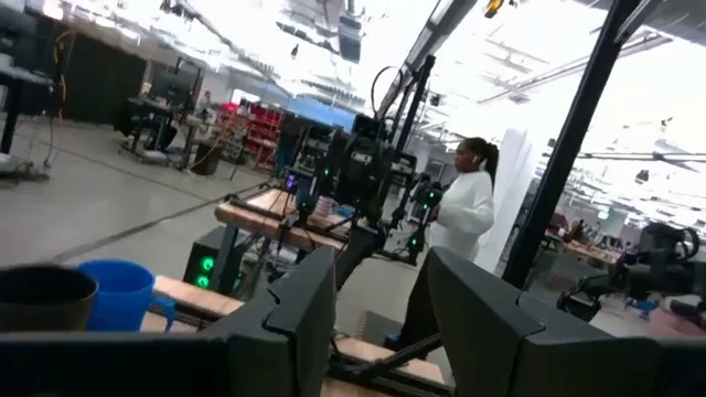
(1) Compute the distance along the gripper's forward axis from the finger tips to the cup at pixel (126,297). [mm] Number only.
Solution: 233
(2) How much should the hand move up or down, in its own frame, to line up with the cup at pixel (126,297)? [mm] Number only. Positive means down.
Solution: 177
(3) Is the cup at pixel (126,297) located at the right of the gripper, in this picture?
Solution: nope
